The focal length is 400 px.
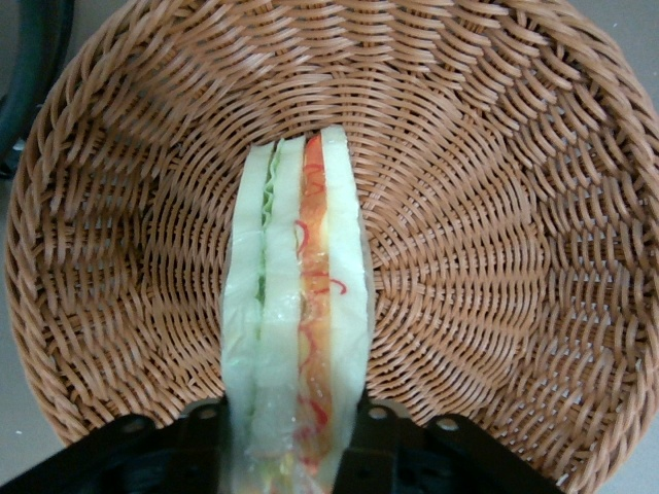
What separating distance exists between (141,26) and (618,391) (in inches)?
10.02

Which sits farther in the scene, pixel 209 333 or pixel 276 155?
pixel 209 333

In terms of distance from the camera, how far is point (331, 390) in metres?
0.12

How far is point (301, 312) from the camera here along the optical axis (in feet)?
0.42

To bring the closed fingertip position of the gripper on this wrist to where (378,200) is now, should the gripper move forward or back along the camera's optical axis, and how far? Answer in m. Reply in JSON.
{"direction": "forward", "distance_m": 0.040}

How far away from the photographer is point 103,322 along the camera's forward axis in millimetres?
203

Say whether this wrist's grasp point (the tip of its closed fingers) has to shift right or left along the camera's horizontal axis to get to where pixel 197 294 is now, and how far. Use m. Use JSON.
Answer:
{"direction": "left", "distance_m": 0.061}

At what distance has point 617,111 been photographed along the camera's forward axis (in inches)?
6.20

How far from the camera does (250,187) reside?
0.17 meters

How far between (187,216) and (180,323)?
0.06 metres

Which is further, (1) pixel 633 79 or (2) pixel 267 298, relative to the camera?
(1) pixel 633 79

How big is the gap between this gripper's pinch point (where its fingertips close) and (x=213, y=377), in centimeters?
8.2

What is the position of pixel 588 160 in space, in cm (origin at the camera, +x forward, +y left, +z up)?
(17.5, -11.3, 4.1)

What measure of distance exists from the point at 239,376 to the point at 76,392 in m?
0.12

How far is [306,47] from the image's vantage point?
0.623 feet

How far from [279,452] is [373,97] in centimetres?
16.3

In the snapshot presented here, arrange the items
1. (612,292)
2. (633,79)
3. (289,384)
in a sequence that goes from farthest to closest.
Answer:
1. (612,292)
2. (633,79)
3. (289,384)

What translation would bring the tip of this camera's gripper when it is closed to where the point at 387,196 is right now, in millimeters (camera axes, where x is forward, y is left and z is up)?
(40, -40, 81)

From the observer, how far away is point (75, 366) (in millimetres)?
190

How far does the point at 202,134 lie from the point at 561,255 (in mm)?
194

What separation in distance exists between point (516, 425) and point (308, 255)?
0.504ft

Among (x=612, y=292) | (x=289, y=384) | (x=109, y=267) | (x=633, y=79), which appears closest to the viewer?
(x=289, y=384)

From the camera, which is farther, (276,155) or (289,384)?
(276,155)

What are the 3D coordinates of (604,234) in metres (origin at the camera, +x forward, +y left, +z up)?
(0.183, -0.126, 0.008)

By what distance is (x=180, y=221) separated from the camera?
210 mm

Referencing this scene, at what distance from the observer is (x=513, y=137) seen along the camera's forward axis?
19.7 centimetres

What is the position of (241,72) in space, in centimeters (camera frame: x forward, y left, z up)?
(19.3, 4.4, 8.7)
